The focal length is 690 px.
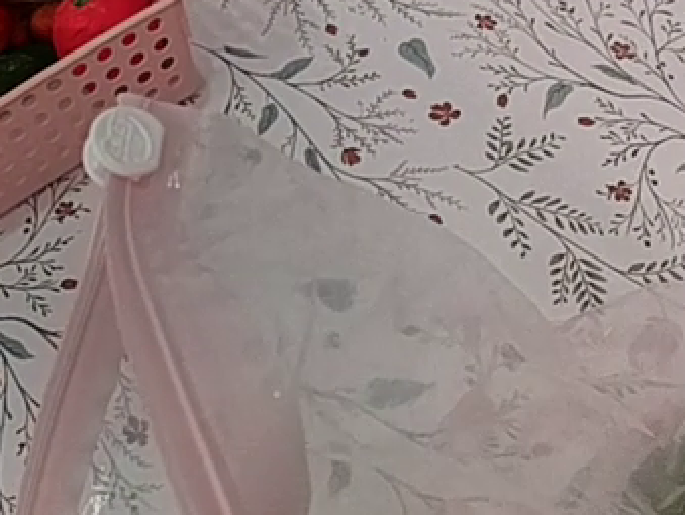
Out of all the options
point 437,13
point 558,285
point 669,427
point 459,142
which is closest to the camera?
point 669,427

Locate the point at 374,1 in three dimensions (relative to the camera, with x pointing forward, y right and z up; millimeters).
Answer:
(423, 24, 164)

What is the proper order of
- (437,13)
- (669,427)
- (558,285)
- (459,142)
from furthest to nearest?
1. (437,13)
2. (459,142)
3. (558,285)
4. (669,427)

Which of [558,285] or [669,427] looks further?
[558,285]

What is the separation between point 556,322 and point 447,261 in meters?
0.06

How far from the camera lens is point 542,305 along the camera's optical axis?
0.33 m

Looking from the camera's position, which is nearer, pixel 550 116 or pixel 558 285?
pixel 558 285

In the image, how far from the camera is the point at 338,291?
0.33 m

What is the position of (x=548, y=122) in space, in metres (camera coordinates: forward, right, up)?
(0.378, 0.119, 0.076)

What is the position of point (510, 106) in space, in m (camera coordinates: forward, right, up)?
(0.383, 0.098, 0.086)

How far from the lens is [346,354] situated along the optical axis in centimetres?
31.6

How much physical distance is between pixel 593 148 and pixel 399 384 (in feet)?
0.58

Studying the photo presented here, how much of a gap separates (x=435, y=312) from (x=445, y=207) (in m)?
0.06

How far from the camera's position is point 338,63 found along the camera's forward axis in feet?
1.31

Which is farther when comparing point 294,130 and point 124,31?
point 294,130

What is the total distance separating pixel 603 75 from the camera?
393 mm

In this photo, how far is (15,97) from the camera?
29.6cm

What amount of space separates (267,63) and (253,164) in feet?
0.25

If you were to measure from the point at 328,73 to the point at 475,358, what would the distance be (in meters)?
0.19

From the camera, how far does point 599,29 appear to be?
16.12 inches

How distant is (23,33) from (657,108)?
0.39 metres

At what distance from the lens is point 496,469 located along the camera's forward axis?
11.57 inches

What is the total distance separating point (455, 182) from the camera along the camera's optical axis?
14.24 inches
